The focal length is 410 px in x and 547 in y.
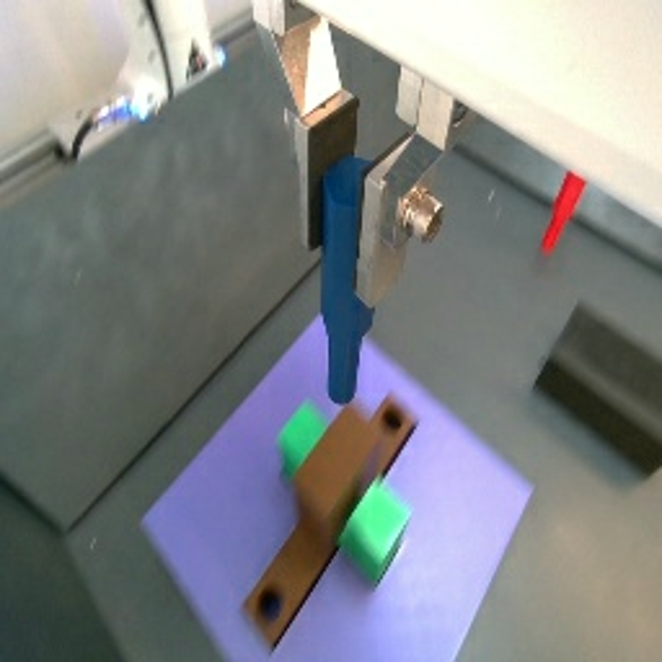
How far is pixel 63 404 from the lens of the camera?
372mm

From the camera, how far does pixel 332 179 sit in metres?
0.143

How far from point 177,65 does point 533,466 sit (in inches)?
22.26

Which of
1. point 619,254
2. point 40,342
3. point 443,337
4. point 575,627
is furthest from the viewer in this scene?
point 619,254

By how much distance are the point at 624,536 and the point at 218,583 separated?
1.188 ft

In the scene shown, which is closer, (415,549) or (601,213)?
(415,549)

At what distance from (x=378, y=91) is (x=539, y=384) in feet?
1.209

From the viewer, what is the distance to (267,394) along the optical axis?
0.383 meters

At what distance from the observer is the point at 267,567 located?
0.304m

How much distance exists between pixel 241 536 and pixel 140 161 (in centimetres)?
29.2

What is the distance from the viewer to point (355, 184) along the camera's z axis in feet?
0.469

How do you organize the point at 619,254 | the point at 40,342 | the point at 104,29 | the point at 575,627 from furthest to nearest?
the point at 104,29 → the point at 619,254 → the point at 40,342 → the point at 575,627

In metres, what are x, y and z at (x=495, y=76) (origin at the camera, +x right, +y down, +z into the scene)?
(0.028, -0.032, 0.066)

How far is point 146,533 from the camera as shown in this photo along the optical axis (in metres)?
0.378

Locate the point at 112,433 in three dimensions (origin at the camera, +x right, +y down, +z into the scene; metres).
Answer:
(-0.207, 0.073, 0.396)

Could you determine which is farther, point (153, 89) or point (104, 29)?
point (104, 29)

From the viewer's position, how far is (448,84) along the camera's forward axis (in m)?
0.073

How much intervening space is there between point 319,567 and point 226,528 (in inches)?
3.14

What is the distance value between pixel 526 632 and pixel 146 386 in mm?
388

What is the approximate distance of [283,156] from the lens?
1.634ft

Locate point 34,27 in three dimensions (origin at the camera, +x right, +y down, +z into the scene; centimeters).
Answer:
(-43.3, -34.6, 60.4)

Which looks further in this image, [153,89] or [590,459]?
[153,89]

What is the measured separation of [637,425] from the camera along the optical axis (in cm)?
37.9
